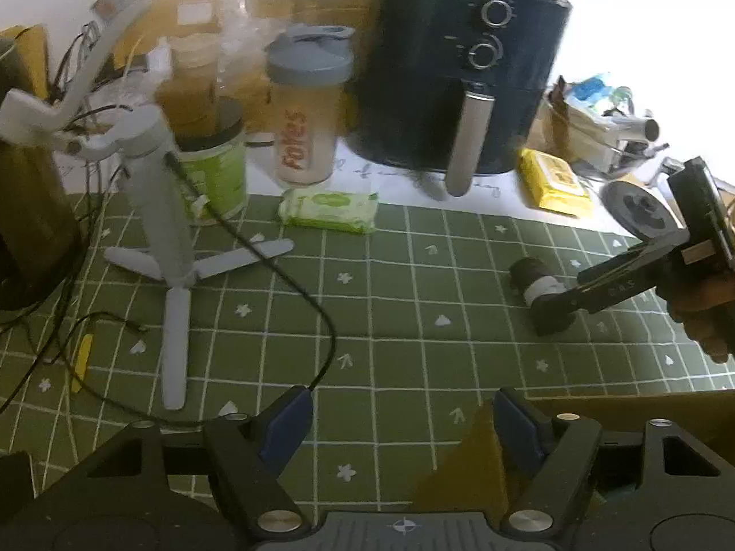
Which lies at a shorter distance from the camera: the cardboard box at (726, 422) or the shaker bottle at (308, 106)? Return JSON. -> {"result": "cardboard box"}
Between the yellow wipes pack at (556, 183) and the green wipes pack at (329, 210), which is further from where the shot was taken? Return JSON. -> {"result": "yellow wipes pack"}
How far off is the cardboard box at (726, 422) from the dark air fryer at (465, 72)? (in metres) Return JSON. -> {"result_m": 0.440}
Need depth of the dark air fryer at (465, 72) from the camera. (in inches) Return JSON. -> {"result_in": 17.0}
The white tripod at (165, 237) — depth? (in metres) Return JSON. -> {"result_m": 0.298}
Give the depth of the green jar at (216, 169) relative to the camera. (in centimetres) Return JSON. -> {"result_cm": 38.3}
